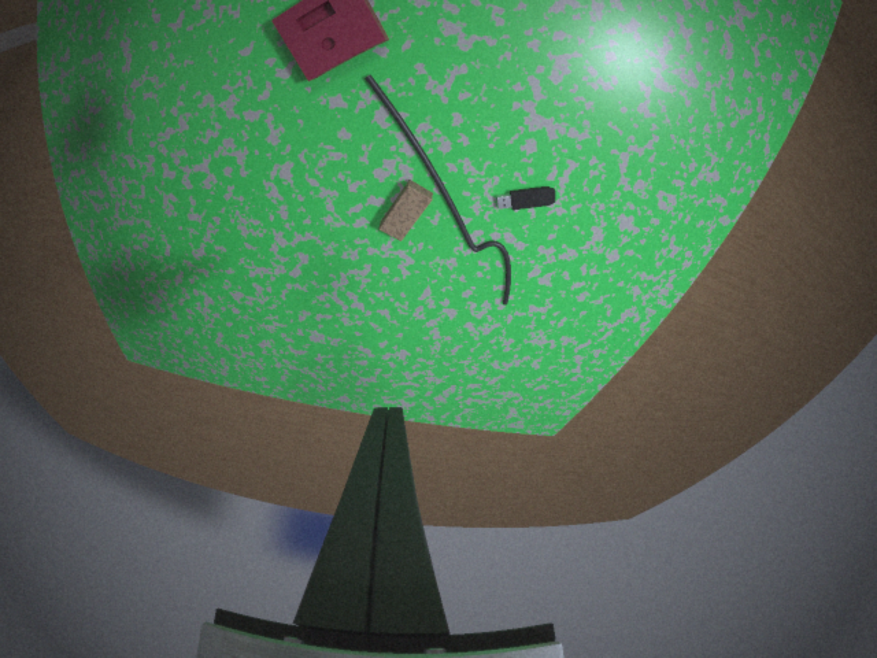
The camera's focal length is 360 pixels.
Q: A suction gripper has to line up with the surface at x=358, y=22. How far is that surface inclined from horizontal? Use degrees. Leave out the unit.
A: 0
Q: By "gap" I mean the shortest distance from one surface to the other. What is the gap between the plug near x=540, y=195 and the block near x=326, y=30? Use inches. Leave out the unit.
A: 6.3
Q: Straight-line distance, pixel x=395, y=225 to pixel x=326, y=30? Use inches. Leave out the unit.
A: 6.8
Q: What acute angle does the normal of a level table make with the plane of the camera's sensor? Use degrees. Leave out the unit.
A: 44
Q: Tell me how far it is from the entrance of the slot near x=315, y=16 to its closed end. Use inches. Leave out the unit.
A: 0.4
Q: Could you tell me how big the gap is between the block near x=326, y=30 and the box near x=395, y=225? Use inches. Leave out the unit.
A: 4.5
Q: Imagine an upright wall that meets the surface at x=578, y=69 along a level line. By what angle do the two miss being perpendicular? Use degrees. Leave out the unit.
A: 0
